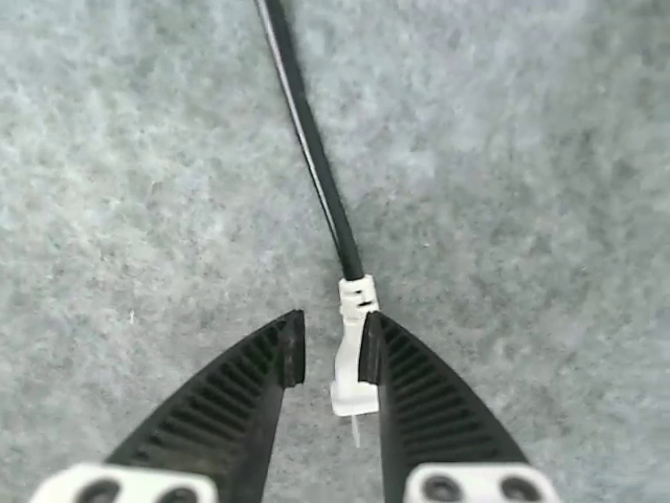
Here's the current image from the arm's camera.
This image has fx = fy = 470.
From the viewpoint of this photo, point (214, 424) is 87 millimetres away.
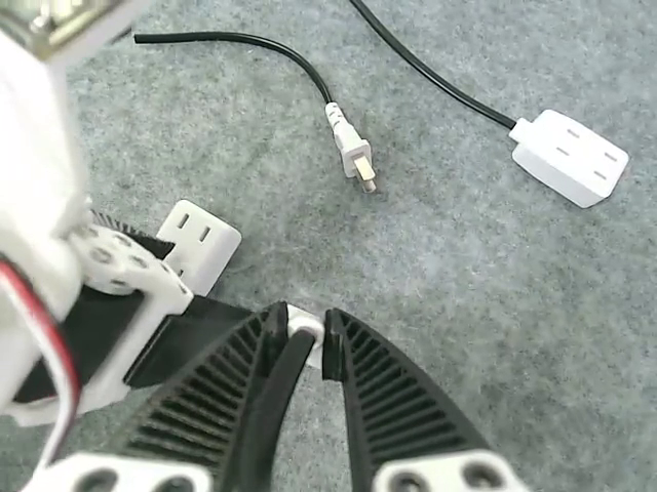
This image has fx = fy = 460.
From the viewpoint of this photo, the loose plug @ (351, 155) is 223 millimetres away.
